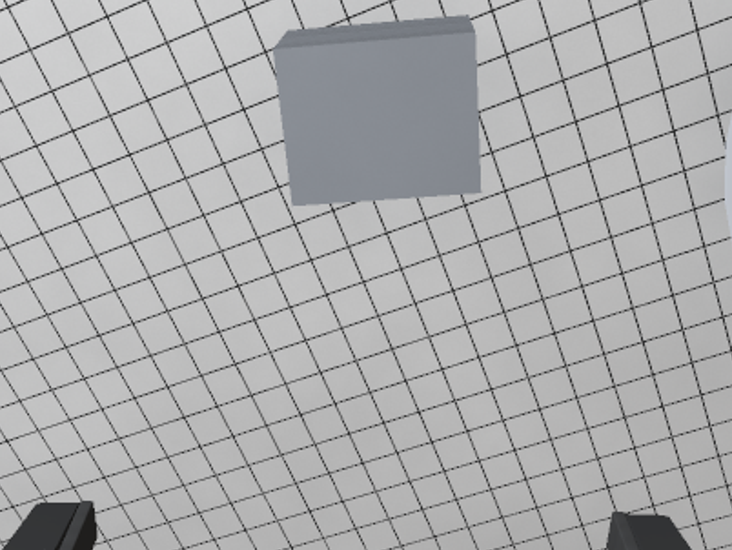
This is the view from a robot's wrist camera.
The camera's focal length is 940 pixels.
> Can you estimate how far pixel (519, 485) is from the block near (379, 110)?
16.2 cm
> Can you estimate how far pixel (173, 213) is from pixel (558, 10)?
13.9 cm
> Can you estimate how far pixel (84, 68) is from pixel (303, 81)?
8.1 cm
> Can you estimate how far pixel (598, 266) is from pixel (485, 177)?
5.0 cm
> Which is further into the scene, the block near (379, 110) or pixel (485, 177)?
pixel (485, 177)
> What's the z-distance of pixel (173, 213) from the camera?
31.6 cm
